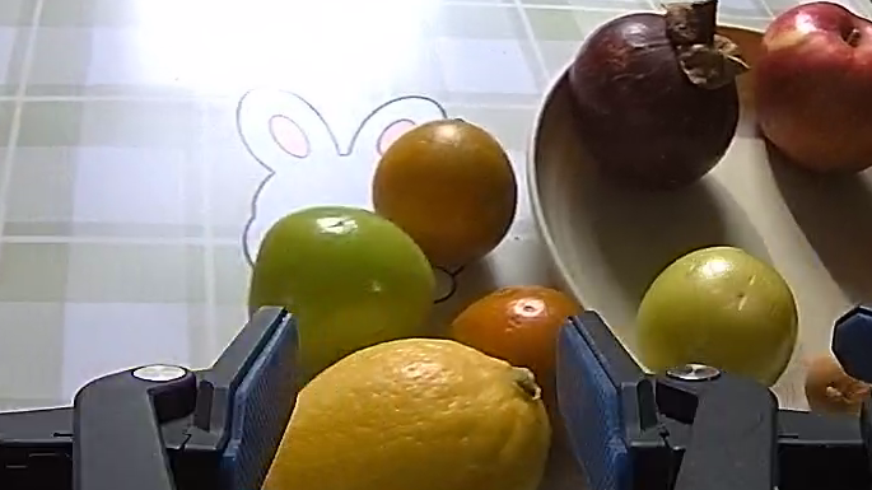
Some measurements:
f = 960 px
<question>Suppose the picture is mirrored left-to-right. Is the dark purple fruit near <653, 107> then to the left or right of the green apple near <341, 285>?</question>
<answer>left</answer>
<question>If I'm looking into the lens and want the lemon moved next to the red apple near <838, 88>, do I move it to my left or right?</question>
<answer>left</answer>
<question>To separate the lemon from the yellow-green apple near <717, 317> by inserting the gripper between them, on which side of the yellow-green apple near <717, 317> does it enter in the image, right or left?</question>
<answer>left</answer>
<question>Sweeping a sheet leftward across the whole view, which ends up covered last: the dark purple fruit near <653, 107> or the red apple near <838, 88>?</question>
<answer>the dark purple fruit</answer>
